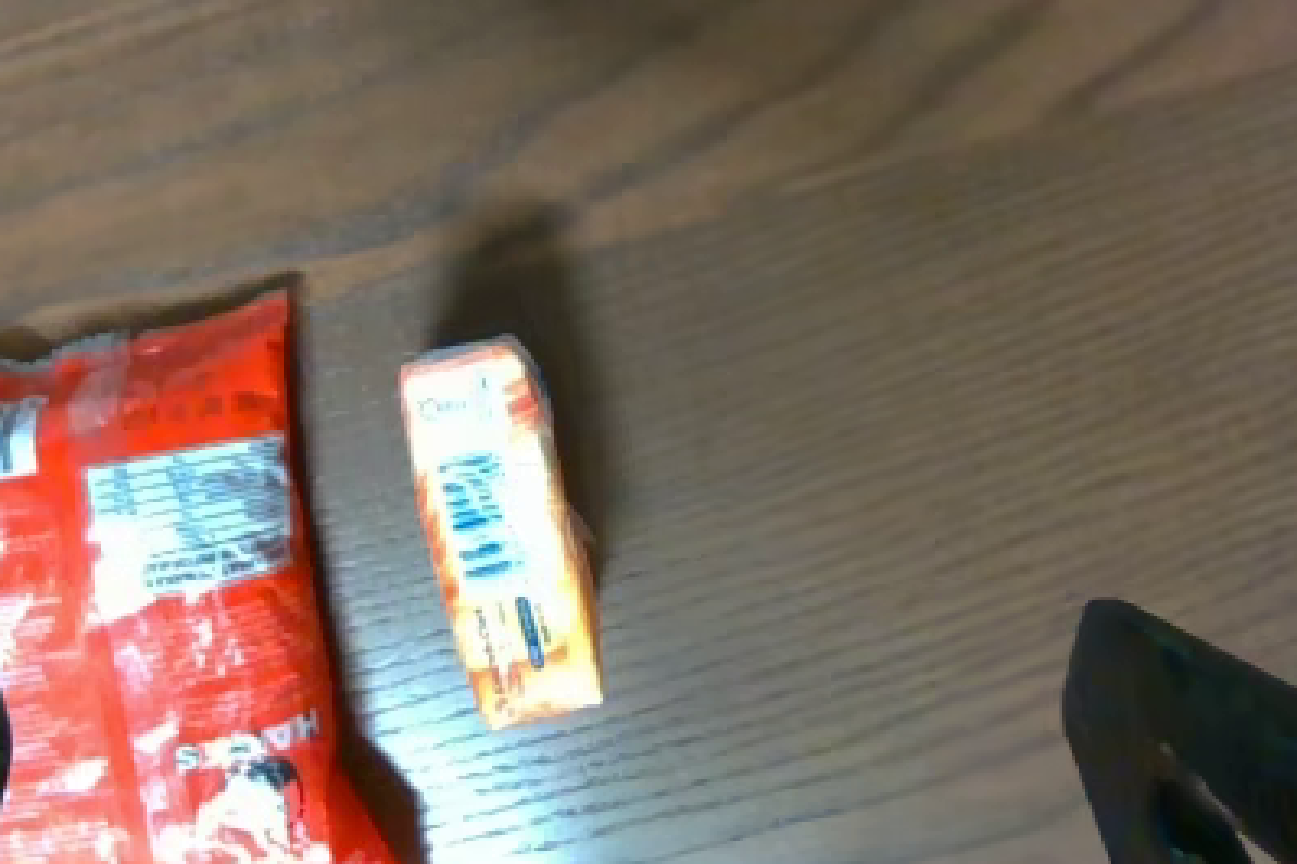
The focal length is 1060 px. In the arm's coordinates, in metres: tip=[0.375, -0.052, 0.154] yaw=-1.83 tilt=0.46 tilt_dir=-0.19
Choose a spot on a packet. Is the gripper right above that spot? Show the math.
Packet: pixel (493, 506)
Where the gripper would land: (531, 524)
Error right in the image ≈ -0.007 m
Error up in the image ≈ 0.003 m
Image right, in the arm's axes = (cos(yaw), sin(yaw)) = (cos(-1.83), sin(-1.83)) = (-0.256, -0.967)
Image up, in the arm's axes = (-sin(yaw), cos(yaw)) = (0.967, -0.256)
Move = error right × image right + error up × image up = -0.007 × (-0.256, -0.967) + 0.003 × (0.967, -0.256) = (0.005, 0.006) m
Goal = tip + move = (0.375, -0.052) + (0.005, 0.006) = (0.380, -0.046) m
Length of the move = √(0.005² + 0.006²) = 0.008 m
Lined up (within 0.02 m)? 0.008 < 0.02, so yes
